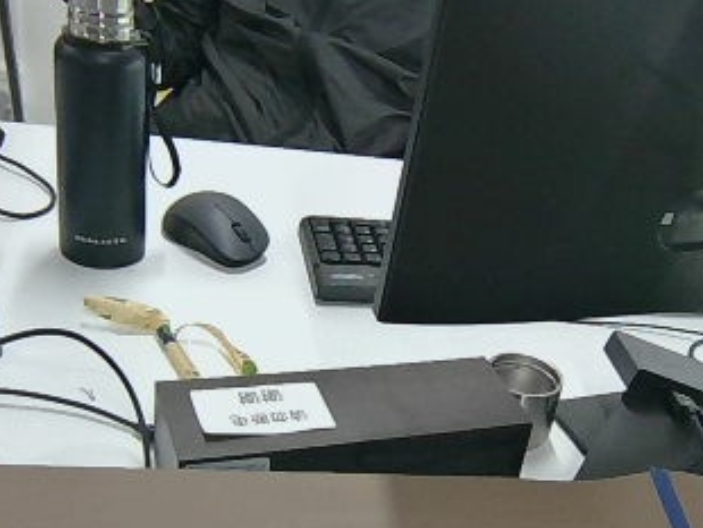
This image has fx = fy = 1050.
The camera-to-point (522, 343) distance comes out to 878 mm.
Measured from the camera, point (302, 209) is 1055 mm away.
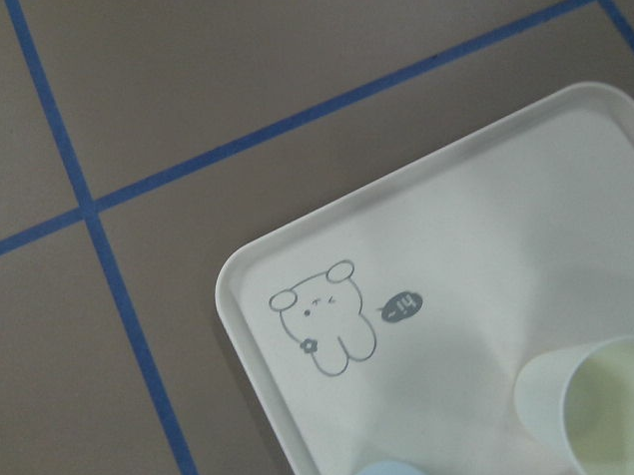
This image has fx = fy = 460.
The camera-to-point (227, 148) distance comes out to 321 mm.
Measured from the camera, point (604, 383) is 270 mm away.
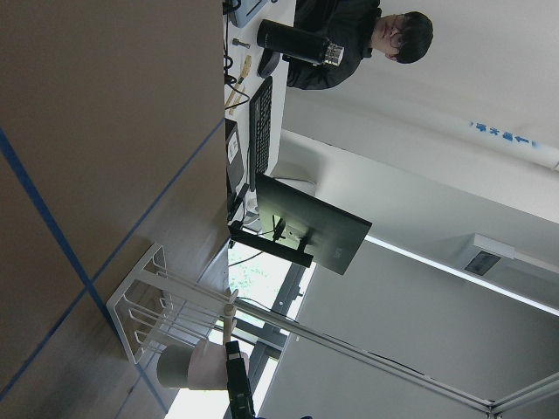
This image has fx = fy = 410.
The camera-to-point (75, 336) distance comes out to 553 mm.
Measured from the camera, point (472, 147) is 2414 mm away.
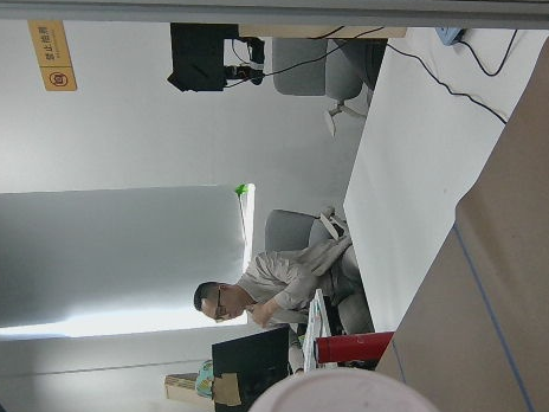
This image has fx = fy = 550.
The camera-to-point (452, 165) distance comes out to 1082 mm.
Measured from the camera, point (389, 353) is 1191 mm away.
